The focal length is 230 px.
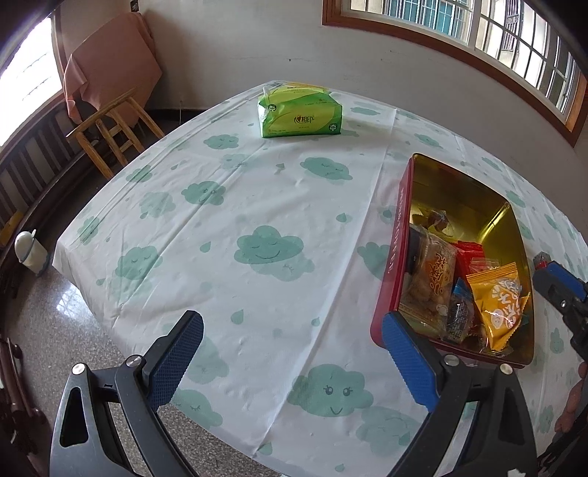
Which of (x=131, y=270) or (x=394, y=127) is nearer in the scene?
(x=131, y=270)

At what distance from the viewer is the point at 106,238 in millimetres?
230

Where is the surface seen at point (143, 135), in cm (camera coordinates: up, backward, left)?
(111.2, -164.6, 145.7)

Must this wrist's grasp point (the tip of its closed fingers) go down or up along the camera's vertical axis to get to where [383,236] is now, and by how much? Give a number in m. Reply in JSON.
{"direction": "up", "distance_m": 0.049}

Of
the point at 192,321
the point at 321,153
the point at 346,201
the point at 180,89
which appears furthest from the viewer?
the point at 180,89

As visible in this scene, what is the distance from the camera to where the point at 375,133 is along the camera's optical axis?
1.189ft

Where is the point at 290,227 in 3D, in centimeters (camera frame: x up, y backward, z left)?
(2.3, -23.6, 0.2)

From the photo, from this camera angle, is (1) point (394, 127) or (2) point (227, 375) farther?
(1) point (394, 127)

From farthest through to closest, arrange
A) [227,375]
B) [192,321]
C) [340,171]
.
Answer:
[340,171] > [227,375] > [192,321]

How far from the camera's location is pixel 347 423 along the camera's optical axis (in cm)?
13.4

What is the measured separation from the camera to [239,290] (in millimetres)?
198

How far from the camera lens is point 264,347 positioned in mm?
170

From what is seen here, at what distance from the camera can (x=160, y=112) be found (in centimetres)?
169.6

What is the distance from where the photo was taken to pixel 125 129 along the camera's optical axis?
0.708 meters

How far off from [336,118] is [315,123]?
3.7cm

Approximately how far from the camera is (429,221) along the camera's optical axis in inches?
8.88

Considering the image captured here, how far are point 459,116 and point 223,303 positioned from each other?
4.239 feet

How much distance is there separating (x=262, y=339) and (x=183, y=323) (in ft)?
0.315

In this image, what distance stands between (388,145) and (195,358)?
40.8 centimetres

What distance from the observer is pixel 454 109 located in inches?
29.60

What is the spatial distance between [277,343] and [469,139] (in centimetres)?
132.0

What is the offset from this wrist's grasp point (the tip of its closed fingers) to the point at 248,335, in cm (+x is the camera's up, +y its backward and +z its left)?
(-3.6, -4.5, 3.6)

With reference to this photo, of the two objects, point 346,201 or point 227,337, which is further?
point 346,201

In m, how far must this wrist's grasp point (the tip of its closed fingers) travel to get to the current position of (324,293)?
0.072

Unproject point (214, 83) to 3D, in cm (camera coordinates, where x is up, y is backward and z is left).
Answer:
(124.6, -128.2, 58.5)

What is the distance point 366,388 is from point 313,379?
0.045m

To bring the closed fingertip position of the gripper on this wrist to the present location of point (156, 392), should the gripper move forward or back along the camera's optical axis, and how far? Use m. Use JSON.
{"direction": "back", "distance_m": 0.073}
